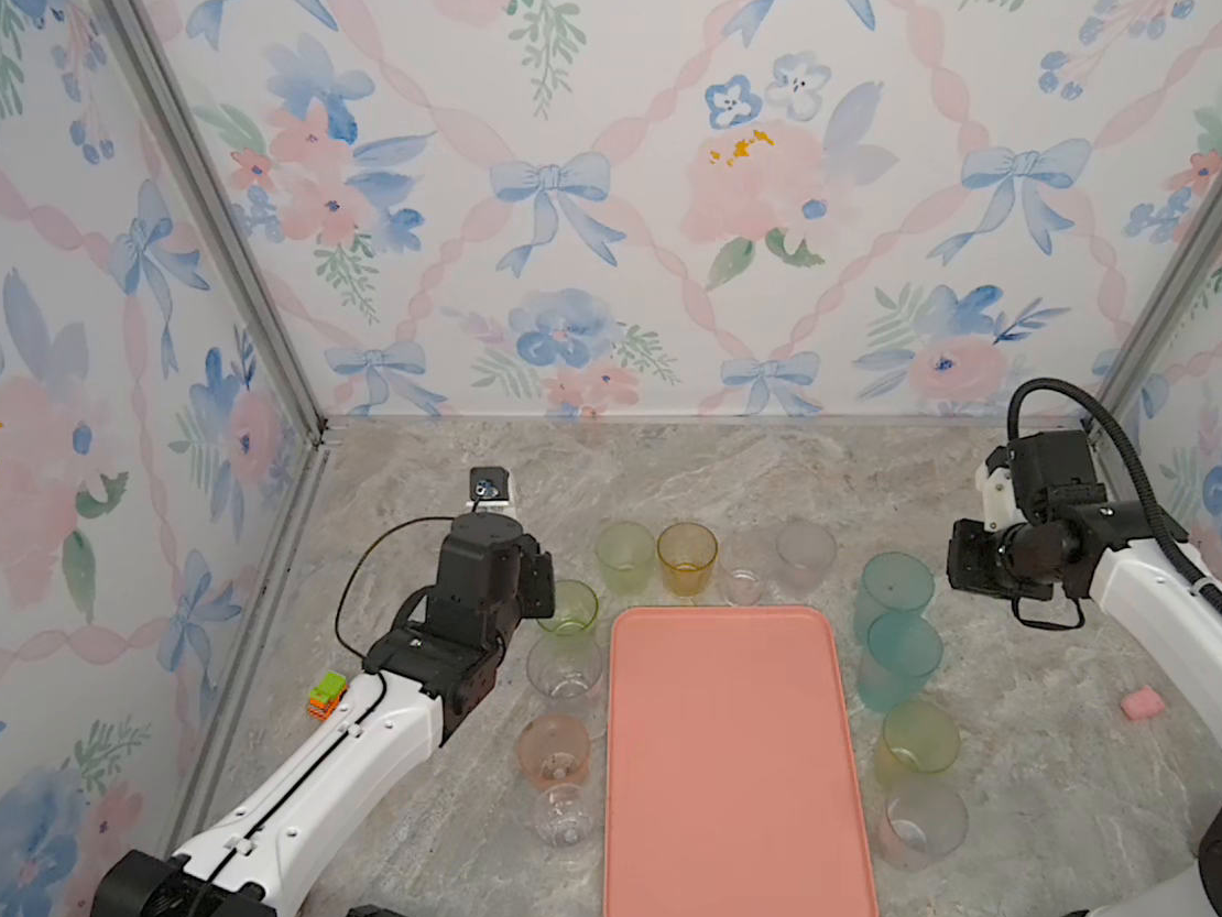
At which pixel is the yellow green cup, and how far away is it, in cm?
(926, 740), 83.7 cm
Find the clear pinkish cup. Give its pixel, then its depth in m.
(924, 822), 0.865 m
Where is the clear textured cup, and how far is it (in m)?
(807, 552), 1.000 m
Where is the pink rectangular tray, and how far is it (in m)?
(735, 819), 0.856 m
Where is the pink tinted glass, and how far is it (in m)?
(552, 748), 0.887 m
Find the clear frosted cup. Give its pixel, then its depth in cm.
(745, 575), 106.1 cm
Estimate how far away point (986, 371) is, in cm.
122.7
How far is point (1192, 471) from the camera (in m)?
1.080
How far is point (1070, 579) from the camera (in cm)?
63.8
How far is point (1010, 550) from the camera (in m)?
0.743
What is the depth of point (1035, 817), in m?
0.874
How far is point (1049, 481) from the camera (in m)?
0.691
